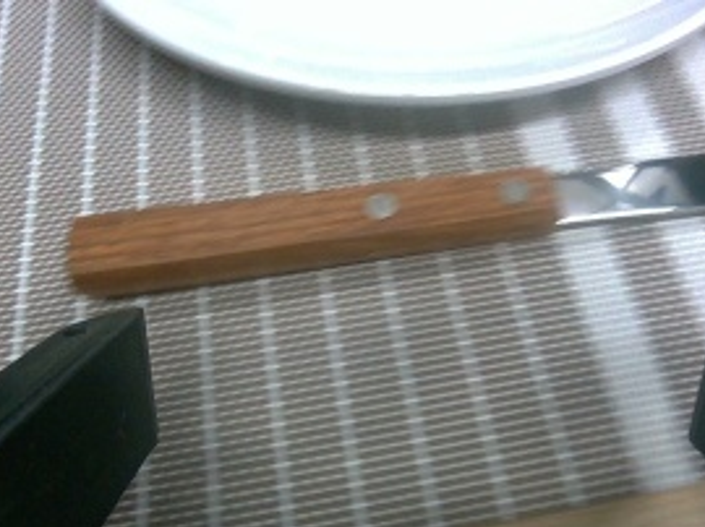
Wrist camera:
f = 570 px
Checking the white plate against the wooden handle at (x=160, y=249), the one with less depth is the wooden handle.
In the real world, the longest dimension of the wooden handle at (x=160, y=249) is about 10 cm.
